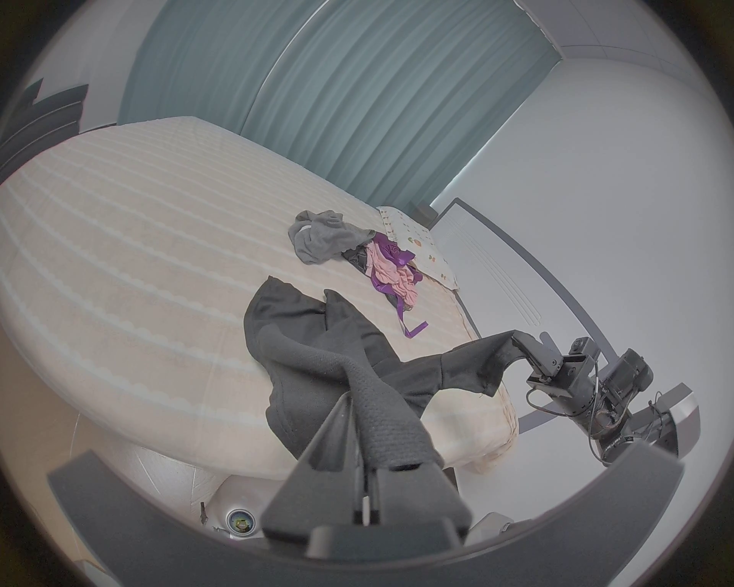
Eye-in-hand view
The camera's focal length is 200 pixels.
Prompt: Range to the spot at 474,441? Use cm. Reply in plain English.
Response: Roughly 41.4 cm.

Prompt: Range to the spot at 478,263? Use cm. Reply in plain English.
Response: Roughly 100.9 cm.

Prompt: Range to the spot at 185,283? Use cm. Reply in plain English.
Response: Roughly 26.4 cm.

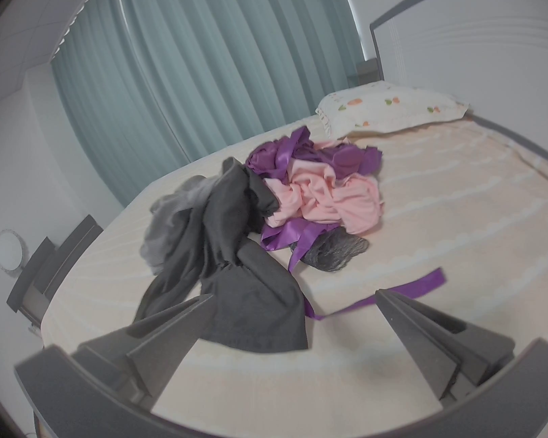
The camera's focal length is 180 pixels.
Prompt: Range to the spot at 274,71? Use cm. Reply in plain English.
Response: Roughly 102.2 cm.

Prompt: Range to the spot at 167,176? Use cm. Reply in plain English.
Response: Roughly 128.2 cm.

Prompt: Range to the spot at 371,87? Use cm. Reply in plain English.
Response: Roughly 63.6 cm.

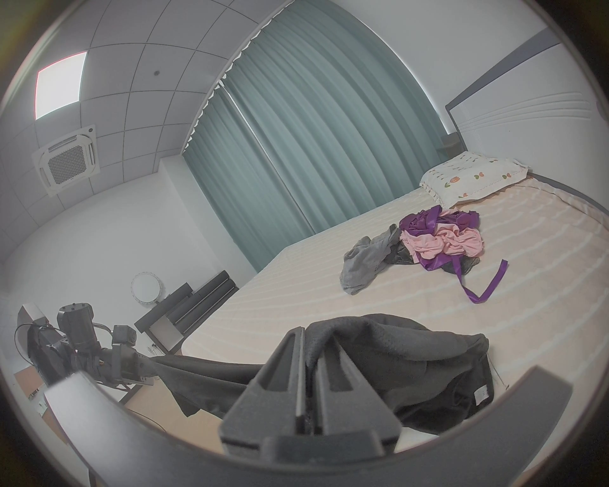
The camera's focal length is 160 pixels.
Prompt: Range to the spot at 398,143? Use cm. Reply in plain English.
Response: Roughly 120.8 cm.

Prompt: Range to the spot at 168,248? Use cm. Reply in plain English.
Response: Roughly 227.8 cm.

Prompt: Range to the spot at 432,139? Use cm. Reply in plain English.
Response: Roughly 105.4 cm.

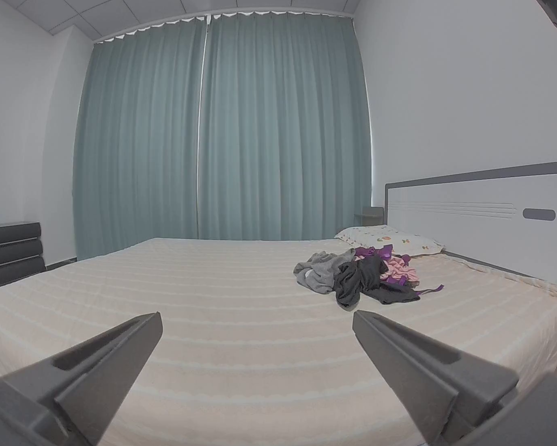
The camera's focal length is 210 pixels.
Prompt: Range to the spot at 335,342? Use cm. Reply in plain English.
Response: Roughly 42.4 cm.

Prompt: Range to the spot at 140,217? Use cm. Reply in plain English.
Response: Roughly 185.9 cm.

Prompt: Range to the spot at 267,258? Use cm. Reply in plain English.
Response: Roughly 113.6 cm.

